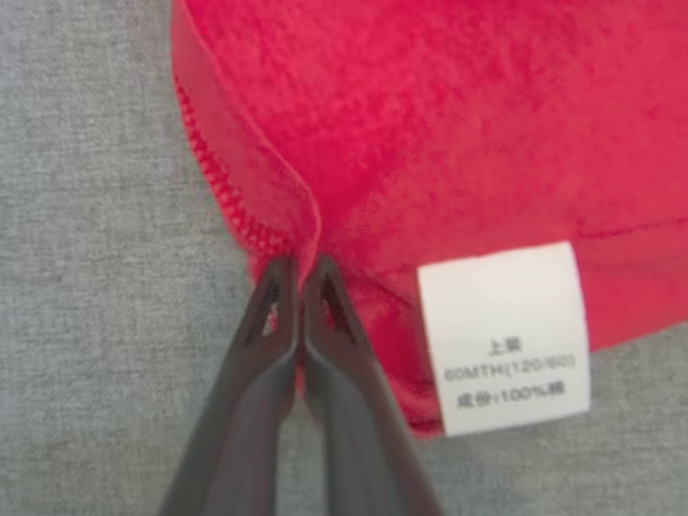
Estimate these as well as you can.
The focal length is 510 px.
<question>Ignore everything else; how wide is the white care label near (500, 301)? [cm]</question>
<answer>2.6 cm</answer>
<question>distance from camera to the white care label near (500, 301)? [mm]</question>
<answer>86 mm</answer>
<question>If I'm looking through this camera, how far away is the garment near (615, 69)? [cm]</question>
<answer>10.1 cm</answer>
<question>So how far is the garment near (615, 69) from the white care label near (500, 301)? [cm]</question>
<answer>5.7 cm</answer>
